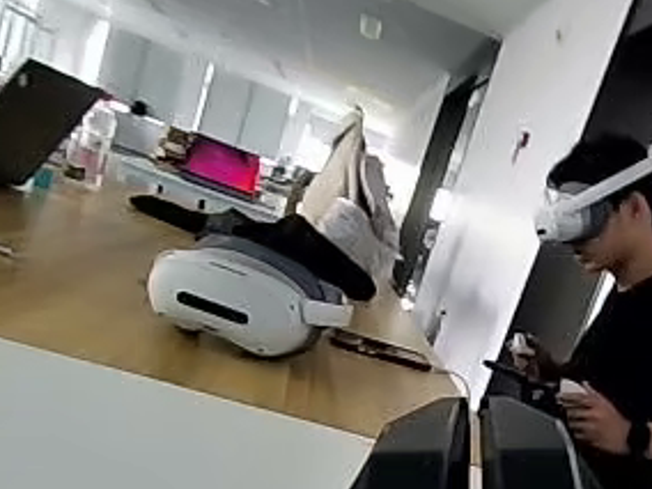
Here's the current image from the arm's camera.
depth from camera for the white headset @ (242, 292)
Give it in inches.
29.8 inches
From the camera's point of view, which is nearer: pixel (327, 306) or pixel (437, 474)?
pixel (437, 474)
farther from camera: pixel (338, 448) or pixel (40, 182)?
pixel (40, 182)
For this image, is the camera closer to pixel (547, 425) or not, when compared with pixel (295, 272)? Answer yes or no.
yes
How far does the camera sit from pixel (529, 418) (inches)?
3.2 inches
Calculate the distance from pixel (529, 418) to pixel (338, 448). Give it in inches.
19.4 inches
How far are pixel (40, 182) and the white headset @ (242, 292) from each other (inches)?
29.7 inches
